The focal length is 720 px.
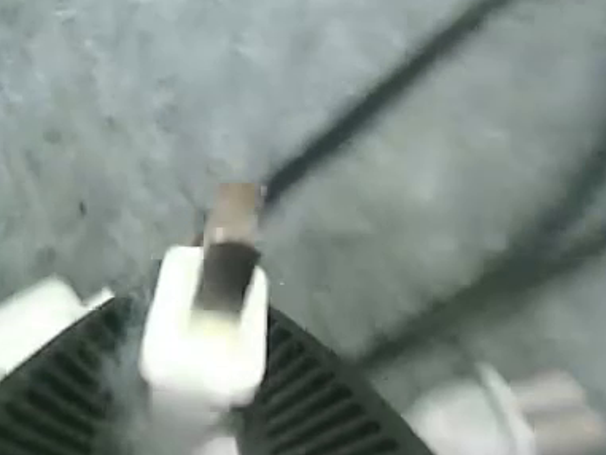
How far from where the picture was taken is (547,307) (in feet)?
0.547

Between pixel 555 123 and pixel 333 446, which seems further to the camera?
pixel 555 123

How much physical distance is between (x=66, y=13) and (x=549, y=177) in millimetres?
105

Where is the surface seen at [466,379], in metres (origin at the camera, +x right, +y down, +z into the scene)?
(0.037, 0.034, 0.168)

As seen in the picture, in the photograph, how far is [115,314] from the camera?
0.116m

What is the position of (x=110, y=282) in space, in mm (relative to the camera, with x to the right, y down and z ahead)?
(-40, 11, 147)

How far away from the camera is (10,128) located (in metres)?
0.135

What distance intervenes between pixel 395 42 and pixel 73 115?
0.065 meters

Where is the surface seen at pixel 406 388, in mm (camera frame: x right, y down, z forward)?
(23, 36, 166)

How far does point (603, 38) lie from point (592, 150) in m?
0.023

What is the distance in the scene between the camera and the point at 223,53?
0.138 meters

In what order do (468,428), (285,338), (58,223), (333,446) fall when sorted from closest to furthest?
(333,446) → (285,338) → (58,223) → (468,428)

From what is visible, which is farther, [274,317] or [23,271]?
[23,271]

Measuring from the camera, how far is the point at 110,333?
0.369ft

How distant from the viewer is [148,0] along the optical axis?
0.133 m

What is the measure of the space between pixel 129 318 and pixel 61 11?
0.060 m

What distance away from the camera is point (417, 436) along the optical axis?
0.316ft

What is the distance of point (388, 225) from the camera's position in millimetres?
155

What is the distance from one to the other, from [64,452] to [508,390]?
0.112 m

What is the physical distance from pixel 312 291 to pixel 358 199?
0.022 m

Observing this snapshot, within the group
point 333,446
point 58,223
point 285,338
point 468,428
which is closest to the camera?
point 333,446

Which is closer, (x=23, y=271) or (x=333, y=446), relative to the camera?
(x=333, y=446)

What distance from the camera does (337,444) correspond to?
96 millimetres
